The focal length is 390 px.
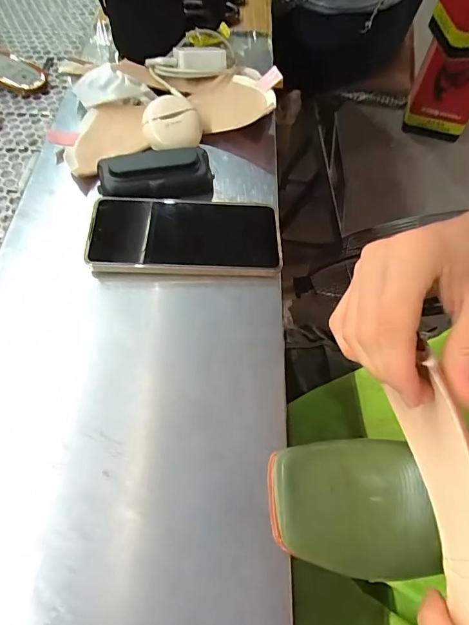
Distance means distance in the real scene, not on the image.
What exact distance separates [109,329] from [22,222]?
5.47 inches

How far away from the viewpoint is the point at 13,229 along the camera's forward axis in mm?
346

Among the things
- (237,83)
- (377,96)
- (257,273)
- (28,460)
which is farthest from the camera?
(377,96)

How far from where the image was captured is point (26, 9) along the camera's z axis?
1.922 ft

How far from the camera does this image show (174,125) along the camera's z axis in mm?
380

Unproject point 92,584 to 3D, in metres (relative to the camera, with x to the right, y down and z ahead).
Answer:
(-0.082, 0.156, 0.226)

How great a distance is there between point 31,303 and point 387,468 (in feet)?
0.95

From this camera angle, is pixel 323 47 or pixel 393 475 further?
pixel 323 47

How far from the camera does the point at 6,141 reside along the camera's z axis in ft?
1.45

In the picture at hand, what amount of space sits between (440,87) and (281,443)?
5.748 feet

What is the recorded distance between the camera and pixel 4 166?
42.2 centimetres

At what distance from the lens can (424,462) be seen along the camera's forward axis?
0.23 metres

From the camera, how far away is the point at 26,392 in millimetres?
281

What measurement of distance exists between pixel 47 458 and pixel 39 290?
13.6cm

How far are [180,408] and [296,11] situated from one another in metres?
0.72

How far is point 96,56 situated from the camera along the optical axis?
494 millimetres

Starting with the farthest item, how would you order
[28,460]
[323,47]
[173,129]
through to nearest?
1. [323,47]
2. [173,129]
3. [28,460]

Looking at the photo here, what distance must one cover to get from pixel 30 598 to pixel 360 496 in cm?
19.9

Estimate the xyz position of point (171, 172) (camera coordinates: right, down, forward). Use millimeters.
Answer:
(-58, -129, 361)

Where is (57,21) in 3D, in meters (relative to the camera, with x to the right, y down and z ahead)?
(-0.255, -0.419, 0.566)

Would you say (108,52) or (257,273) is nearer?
(257,273)

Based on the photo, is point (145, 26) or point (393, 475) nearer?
point (393, 475)

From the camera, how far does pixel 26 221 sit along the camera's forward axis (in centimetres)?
35.1
